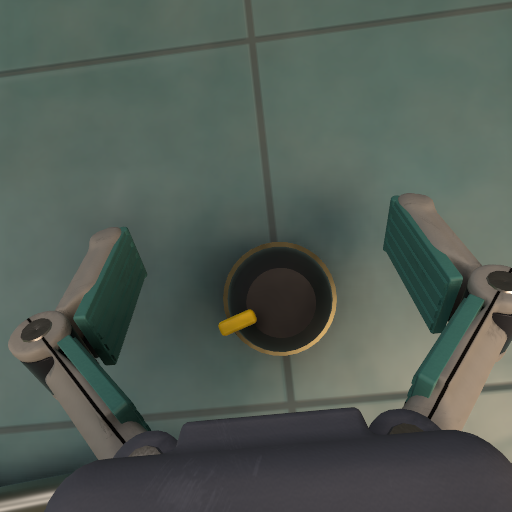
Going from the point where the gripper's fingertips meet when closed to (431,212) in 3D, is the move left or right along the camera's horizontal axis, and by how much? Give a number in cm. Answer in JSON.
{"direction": "right", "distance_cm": 5.6}

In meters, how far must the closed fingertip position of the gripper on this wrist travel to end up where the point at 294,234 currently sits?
0.036

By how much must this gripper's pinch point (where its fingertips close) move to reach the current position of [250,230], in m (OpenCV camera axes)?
(-0.004, -0.005, 0.034)

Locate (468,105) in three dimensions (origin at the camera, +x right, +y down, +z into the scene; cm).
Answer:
(10.3, -7.3, 16.9)

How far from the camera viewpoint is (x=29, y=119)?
181mm

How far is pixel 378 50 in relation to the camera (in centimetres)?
17.3

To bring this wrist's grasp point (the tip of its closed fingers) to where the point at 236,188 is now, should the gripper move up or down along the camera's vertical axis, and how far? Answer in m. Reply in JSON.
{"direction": "up", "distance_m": 0.025}

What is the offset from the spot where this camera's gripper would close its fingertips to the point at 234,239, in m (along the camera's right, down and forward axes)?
(-0.012, 0.000, 0.034)

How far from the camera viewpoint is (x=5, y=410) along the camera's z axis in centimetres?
16.9

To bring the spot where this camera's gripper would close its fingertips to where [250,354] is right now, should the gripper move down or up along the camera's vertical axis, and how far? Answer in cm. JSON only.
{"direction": "down", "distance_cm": 5.4}

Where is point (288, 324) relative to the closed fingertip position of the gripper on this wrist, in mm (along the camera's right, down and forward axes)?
(9, 31, -16)

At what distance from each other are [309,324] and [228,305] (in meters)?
0.044

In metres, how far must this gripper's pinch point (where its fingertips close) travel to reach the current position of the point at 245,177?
0.048

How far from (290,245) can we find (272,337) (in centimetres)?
5.4

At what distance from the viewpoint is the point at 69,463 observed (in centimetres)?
16.5

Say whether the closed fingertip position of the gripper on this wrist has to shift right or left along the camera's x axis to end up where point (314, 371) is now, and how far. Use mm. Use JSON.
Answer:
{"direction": "right", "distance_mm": 26}

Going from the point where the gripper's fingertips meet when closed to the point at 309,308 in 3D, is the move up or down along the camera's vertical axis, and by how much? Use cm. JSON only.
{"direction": "down", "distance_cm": 2.6}

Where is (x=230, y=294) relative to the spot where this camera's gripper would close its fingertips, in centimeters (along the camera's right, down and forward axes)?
(-1.2, 2.3, 0.2)

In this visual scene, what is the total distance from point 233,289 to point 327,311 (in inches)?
1.37

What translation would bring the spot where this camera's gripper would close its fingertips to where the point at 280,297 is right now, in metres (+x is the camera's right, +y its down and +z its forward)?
(0.007, 0.022, -0.015)
